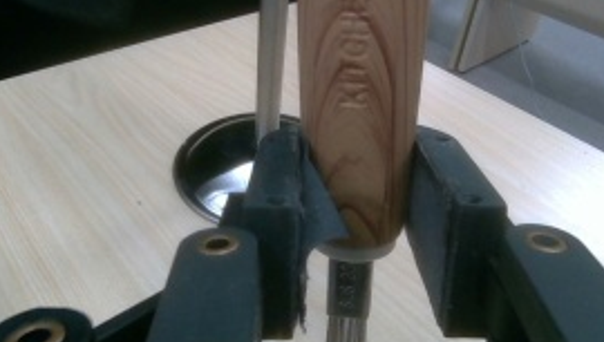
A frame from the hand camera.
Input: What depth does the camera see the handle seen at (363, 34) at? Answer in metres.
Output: 0.072 m
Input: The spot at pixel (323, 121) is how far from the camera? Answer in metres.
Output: 0.079 m
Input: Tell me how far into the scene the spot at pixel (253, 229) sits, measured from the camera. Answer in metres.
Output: 0.072 m
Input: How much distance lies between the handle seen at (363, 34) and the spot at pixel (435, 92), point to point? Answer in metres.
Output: 0.473 m
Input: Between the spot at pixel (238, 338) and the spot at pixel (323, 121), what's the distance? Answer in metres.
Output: 0.037 m
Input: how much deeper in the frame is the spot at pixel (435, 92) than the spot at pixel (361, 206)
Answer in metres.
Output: 0.436 m
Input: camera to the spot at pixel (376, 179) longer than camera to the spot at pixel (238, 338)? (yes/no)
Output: yes
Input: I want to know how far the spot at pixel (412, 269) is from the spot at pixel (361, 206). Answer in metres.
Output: 0.274 m
